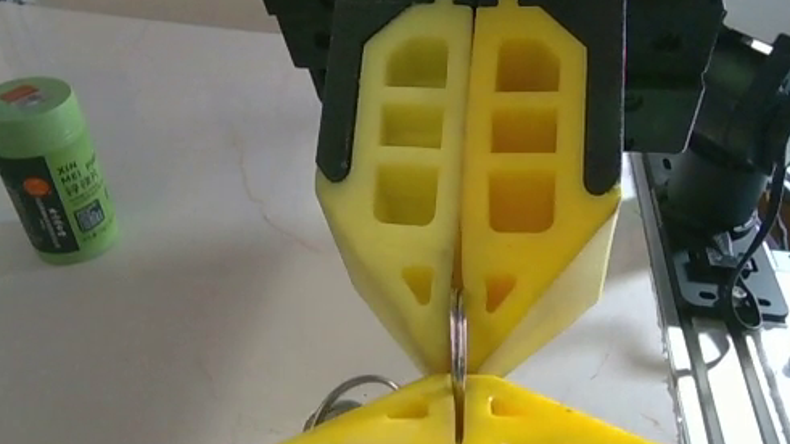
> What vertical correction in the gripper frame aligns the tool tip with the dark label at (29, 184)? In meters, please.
Down 0.087 m.
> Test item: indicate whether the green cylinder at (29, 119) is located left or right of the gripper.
Left.
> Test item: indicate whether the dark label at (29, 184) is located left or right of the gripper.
Left.
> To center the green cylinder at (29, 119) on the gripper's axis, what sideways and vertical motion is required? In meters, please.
Left 0.229 m, then down 0.047 m.
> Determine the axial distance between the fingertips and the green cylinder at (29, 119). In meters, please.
About 0.245 m.
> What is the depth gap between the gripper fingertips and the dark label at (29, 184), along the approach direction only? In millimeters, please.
About 246 mm.
